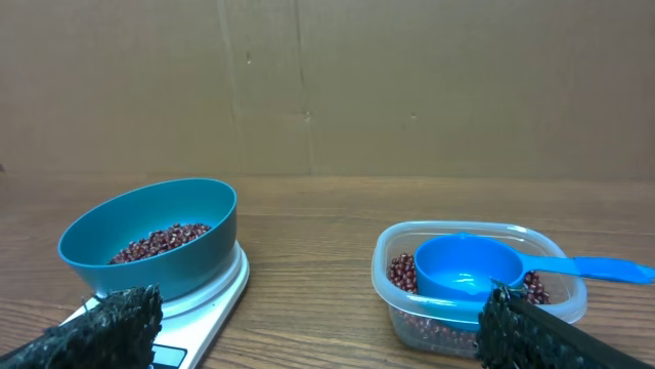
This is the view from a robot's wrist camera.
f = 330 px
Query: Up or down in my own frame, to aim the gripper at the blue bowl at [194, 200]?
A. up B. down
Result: B
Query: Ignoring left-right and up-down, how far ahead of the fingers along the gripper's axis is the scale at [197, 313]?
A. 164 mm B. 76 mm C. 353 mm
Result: A
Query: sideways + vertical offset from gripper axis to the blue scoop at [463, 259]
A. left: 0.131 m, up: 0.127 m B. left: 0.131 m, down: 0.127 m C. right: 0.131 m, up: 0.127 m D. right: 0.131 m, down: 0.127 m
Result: D
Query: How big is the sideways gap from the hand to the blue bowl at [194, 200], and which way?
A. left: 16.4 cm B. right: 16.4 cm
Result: A
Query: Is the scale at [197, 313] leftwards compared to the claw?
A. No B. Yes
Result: B
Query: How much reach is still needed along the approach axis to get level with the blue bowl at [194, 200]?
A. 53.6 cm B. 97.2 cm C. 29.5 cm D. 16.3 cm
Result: C
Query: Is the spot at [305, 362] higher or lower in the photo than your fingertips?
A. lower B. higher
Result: A
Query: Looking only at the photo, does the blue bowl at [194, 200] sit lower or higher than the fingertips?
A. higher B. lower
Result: A
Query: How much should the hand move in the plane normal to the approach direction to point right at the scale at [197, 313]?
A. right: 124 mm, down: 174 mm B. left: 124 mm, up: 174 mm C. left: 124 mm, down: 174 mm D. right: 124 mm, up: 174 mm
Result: C
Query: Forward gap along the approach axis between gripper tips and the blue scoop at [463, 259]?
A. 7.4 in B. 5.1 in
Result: A
